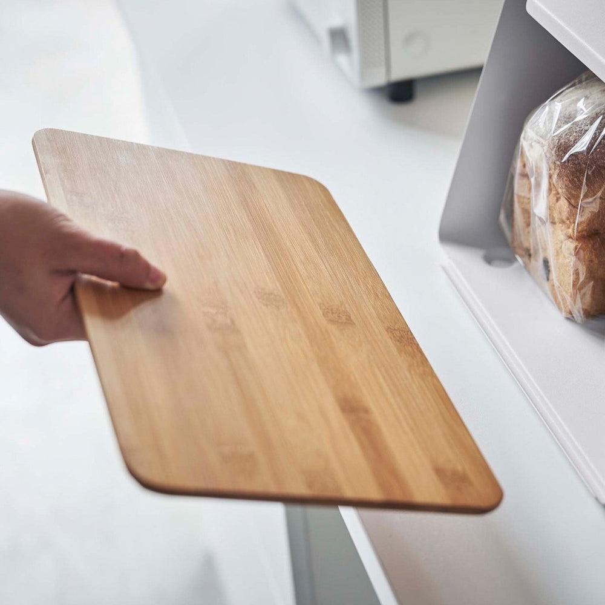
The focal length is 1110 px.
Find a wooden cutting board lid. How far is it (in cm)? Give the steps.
Pixel: (255, 340)
Edge pixels: (37, 133), (483, 510)
Span in pixels = sqrt((483 - 37)^2 + (510 - 133)^2) = 584 px
Physical span: about 37.0 cm
Distance = focal length * physical span / span in pixels = 1110 * 37.0 / 584 = 70.3 cm
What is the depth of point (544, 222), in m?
0.854
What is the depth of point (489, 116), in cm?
90.8
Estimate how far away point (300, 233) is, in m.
0.824
